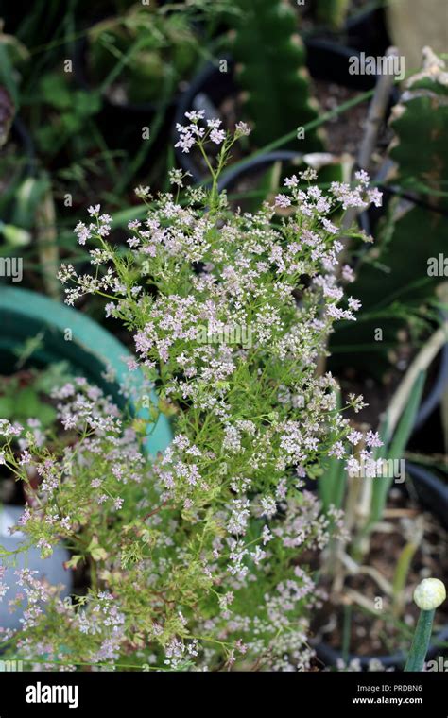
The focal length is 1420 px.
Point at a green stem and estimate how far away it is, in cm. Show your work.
Position in the image: (420, 641)
Edges: (412, 670), (433, 608)
Size in the image = √((433 - 412)² + (670 - 608)²) = 65 px
True size ≈ 6.0 cm
Depth = focal length · true size / size in the image = 1420 · 6.0 / 65 = 131.1 cm
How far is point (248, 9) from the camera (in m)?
1.852
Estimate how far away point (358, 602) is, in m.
1.865
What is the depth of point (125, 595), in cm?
137.0
